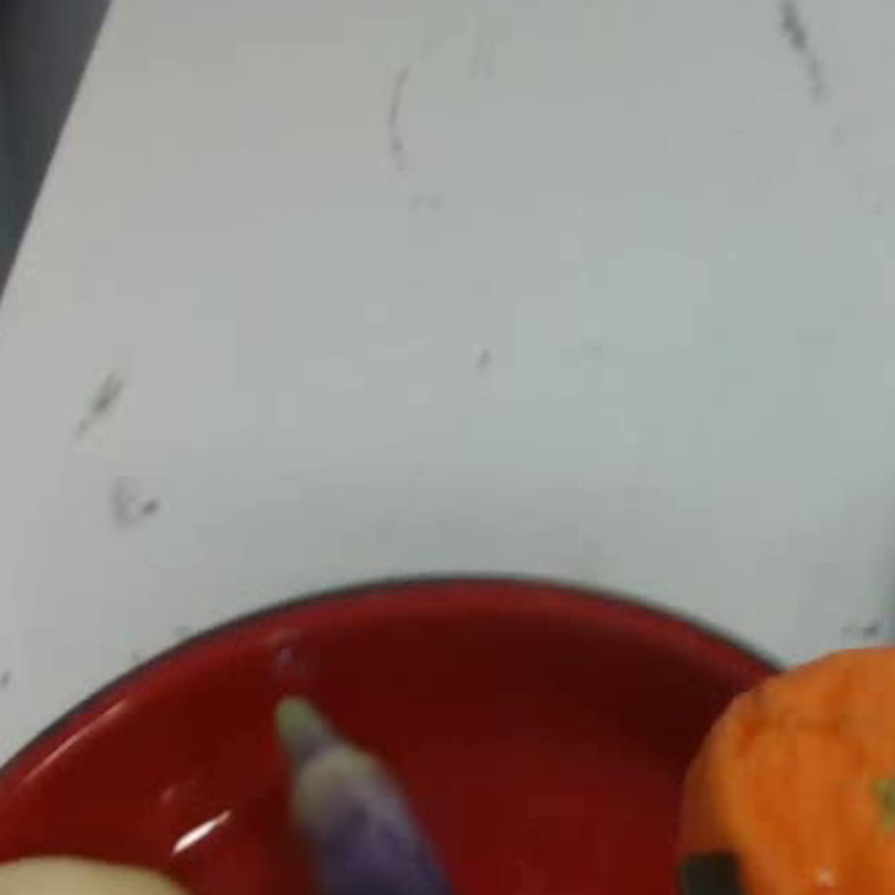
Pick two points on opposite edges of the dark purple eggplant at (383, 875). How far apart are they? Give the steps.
Real size: about 2.5 cm
Endpoints: (318, 890), (442, 863)
Size in pixels = sqrt((442 - 318)^2 + (890 - 863)^2) = 127 px
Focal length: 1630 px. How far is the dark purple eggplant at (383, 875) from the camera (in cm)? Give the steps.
Distance = focal length * real size / size in pixels = 1630 * 2.5 / 127 = 32.1 cm
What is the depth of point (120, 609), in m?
0.409
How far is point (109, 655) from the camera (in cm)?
40.3
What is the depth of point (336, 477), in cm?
41.7
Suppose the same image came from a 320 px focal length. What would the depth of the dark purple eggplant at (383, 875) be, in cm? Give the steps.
Distance = focal length * real size / size in pixels = 320 * 2.5 / 127 = 6.3 cm
